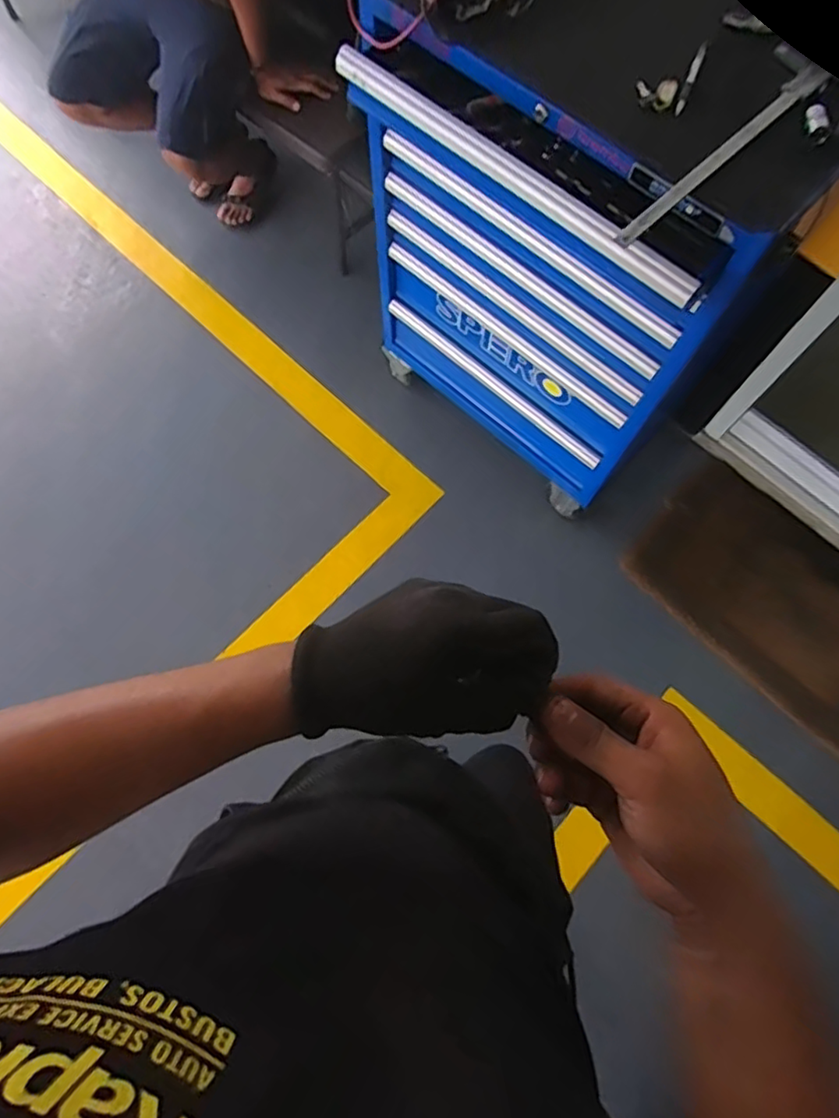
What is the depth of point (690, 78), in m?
0.732
